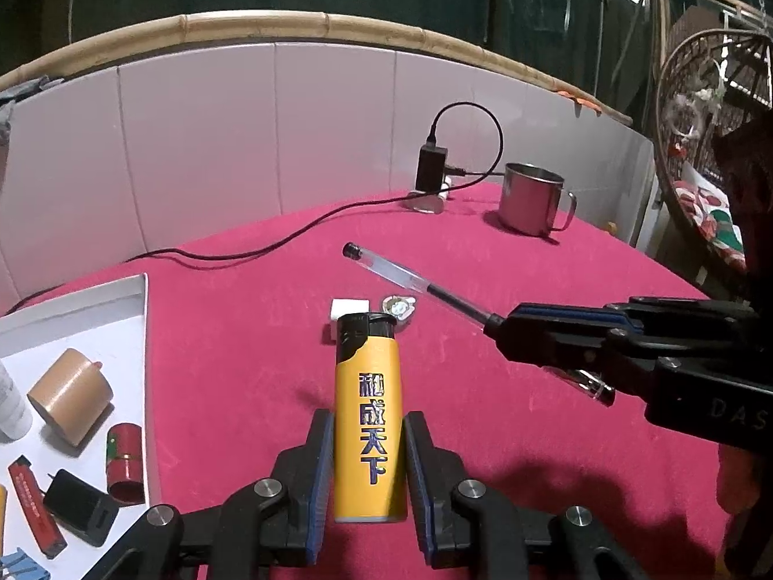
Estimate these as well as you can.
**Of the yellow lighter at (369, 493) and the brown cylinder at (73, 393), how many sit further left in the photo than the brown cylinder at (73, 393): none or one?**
none

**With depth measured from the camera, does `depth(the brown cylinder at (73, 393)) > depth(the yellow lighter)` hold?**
yes

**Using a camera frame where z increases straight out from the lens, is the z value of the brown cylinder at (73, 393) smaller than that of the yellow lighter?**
no

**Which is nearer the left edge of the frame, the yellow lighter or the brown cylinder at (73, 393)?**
the brown cylinder

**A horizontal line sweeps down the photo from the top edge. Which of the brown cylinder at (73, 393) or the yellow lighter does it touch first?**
the brown cylinder

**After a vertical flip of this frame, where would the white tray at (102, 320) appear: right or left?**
left

